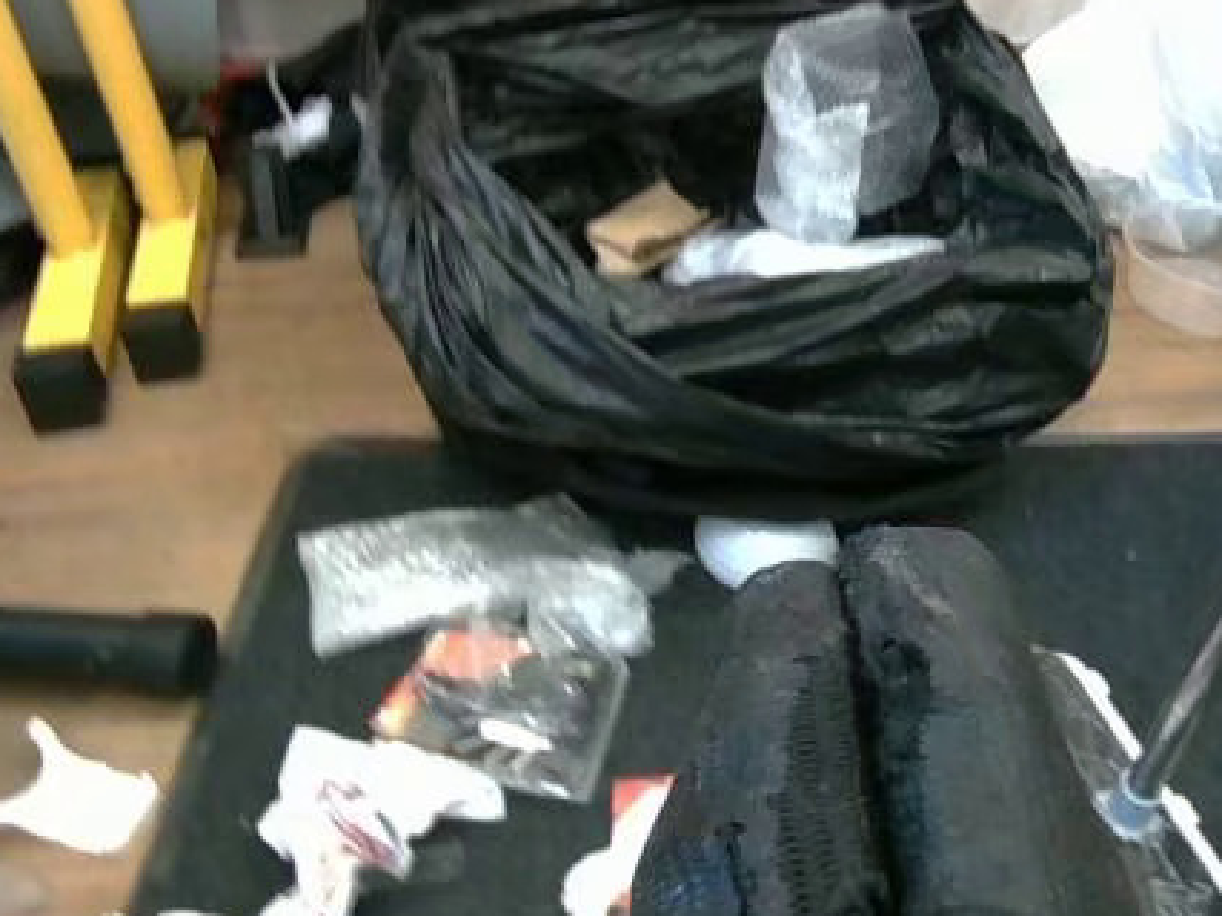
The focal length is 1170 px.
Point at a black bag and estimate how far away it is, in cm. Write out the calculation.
Location: (545, 78)
Opposite edges: (363, 247), (1091, 200)
Size in pixels = √((1091 - 363)² + (247 - 200)²) = 730 px
True size ≈ 47.6 cm
Depth = focal length × true size / size in pixels = 1170 × 47.6 / 730 = 76.3 cm
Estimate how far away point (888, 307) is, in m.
0.730
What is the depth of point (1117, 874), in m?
0.066
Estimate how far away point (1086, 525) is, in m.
0.862
